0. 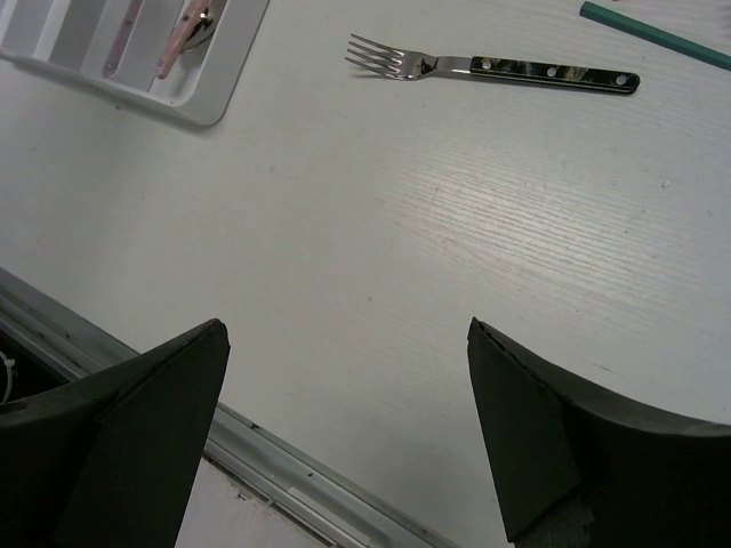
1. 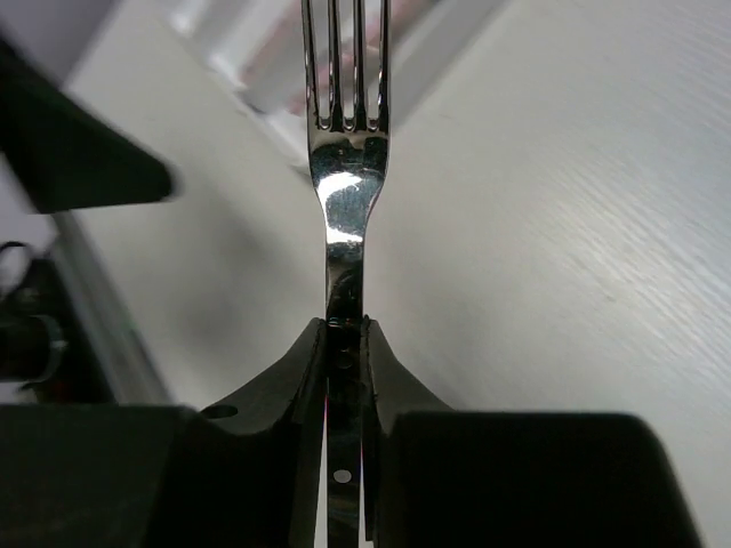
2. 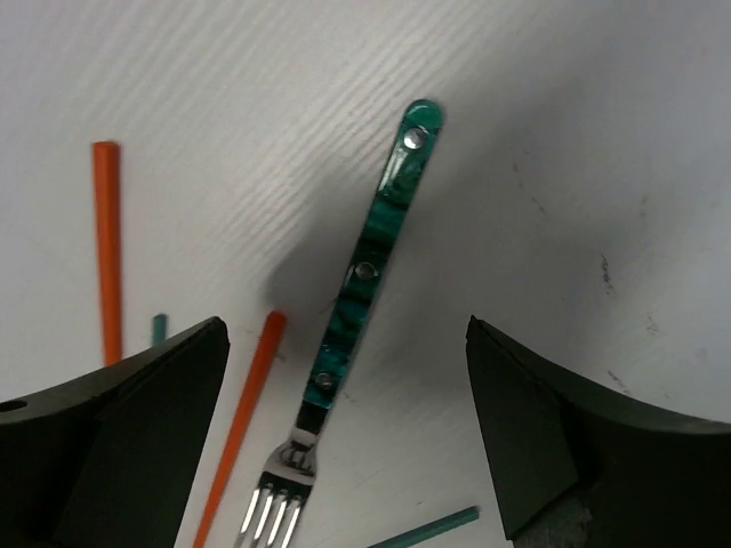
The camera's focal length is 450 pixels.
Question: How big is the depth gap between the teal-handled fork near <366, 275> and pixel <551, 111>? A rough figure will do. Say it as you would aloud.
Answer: one inch

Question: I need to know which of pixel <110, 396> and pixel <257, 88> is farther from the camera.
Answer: pixel <257, 88>

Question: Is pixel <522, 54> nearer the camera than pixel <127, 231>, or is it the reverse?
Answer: pixel <522, 54>

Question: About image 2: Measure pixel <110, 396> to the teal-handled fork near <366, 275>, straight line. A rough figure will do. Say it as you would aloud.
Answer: four inches

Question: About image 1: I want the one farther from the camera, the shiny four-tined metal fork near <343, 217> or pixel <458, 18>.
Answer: pixel <458, 18>

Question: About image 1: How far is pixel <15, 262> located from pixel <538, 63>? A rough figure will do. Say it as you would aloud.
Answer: twenty-one inches

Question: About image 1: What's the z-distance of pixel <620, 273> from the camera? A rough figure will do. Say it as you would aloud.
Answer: nine inches

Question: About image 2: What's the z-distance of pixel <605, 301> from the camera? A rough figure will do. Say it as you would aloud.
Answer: six inches

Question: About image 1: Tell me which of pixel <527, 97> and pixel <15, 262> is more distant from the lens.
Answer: pixel <15, 262>

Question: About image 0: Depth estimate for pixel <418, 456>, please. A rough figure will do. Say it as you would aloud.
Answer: thirteen inches

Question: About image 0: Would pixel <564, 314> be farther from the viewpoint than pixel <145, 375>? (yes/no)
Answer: yes

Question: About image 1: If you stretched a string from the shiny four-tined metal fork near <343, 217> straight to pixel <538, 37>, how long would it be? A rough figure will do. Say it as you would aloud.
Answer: nine inches

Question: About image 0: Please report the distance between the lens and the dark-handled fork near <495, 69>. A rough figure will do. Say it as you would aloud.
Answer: thirteen inches

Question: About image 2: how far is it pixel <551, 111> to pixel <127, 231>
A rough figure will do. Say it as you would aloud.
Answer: six inches

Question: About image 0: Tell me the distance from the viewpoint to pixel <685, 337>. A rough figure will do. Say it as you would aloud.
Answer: eleven inches

